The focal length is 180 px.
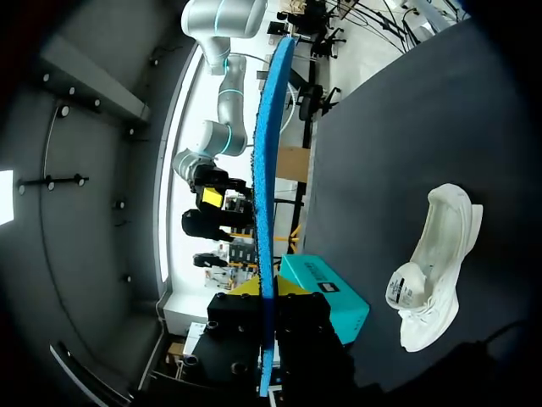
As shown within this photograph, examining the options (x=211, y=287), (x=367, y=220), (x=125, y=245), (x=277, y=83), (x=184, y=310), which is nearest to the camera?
(x=277, y=83)

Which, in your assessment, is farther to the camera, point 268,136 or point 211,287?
point 211,287

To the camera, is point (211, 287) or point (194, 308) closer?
point (194, 308)

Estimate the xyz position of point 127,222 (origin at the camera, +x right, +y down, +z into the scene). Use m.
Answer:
(-2.638, 0.272, 2.552)

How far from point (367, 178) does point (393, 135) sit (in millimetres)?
157

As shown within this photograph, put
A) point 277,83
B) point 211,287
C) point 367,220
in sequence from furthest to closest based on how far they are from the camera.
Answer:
1. point 211,287
2. point 367,220
3. point 277,83

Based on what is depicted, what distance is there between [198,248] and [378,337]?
11.101 feet

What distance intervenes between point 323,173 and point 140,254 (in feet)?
11.34

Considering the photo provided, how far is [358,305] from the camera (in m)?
0.37

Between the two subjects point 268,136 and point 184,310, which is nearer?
point 268,136

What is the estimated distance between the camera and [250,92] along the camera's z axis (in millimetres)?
2920

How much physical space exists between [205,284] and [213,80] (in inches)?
165.43

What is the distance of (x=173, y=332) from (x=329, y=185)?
4.18 meters

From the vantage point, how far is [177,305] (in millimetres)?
2899

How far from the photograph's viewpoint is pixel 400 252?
1.022 ft

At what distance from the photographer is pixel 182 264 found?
3235 mm

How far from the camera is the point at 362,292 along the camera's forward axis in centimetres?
40.6

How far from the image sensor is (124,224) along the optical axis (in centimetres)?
248.6

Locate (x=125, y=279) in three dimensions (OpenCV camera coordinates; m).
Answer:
(-2.781, 1.382, 2.423)

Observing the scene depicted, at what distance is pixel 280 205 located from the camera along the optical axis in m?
3.32

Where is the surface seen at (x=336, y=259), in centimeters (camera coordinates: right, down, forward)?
(23.8, 18.1, 58.5)

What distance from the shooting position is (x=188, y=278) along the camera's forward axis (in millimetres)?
3285

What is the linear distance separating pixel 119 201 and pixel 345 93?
393.0cm
